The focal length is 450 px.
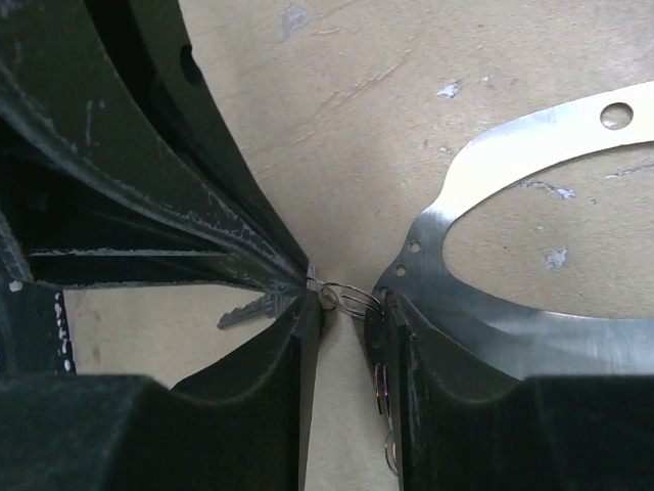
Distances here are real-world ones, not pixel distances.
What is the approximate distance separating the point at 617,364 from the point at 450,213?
6.8cm

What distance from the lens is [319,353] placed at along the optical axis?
168mm

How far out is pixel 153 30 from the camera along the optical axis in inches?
3.51

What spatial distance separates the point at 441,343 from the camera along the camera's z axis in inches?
3.74

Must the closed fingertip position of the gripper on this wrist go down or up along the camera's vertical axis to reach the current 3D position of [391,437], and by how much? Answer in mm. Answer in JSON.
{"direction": "down", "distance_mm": 47}

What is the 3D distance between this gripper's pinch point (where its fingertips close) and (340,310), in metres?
0.018

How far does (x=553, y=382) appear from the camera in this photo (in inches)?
1.30

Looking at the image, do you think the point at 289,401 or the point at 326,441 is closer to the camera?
the point at 289,401

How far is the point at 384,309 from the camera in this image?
145 millimetres

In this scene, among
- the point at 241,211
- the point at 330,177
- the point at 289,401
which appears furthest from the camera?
the point at 330,177

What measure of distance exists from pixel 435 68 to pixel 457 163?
38 millimetres

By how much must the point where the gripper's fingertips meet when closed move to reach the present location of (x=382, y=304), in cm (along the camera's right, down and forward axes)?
(1.2, 0.3, 0.9)

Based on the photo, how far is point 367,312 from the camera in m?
0.161

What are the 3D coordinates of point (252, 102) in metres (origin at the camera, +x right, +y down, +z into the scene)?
(-0.033, -0.064, 0.204)

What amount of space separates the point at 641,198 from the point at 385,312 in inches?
3.30

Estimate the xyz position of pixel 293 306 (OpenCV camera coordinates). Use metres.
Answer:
(-0.009, 0.017, 0.126)

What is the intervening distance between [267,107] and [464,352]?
147 mm

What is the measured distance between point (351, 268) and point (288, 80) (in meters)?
0.089

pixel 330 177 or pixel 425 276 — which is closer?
pixel 425 276

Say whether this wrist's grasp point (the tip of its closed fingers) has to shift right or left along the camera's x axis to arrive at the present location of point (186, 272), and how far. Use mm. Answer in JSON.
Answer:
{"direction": "left", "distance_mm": 52}

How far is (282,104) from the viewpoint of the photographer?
195mm

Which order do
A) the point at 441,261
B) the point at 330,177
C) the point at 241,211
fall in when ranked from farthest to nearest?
the point at 330,177 → the point at 441,261 → the point at 241,211

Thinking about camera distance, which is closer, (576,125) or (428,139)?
(576,125)

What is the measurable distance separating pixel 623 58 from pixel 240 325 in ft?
0.549

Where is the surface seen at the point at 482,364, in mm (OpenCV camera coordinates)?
(30, 23, 84)

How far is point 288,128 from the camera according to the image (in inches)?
7.55

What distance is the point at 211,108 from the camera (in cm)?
11.1
